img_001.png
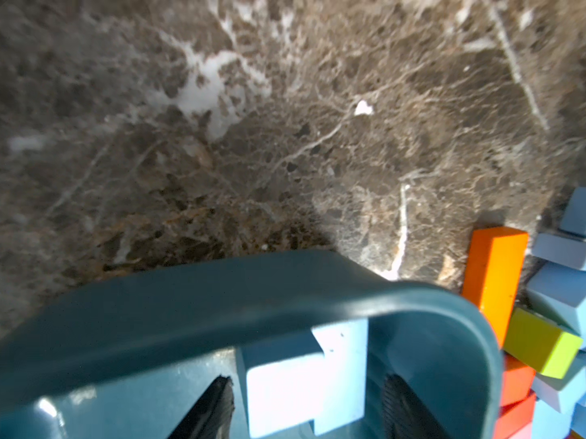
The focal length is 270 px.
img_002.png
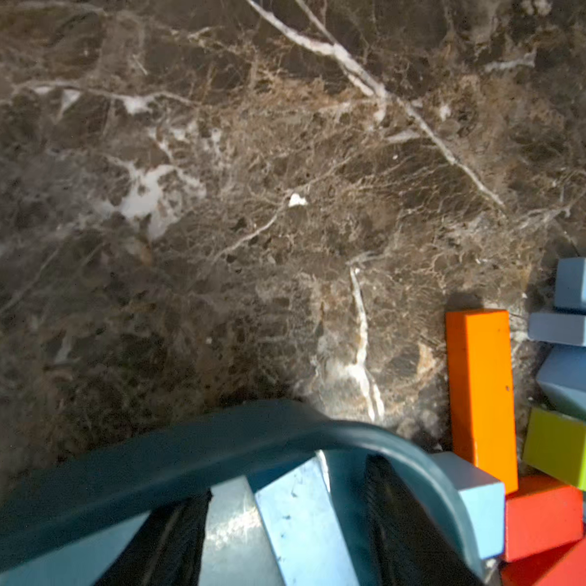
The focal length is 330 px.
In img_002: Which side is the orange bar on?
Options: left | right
right
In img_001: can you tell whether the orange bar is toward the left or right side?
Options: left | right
right
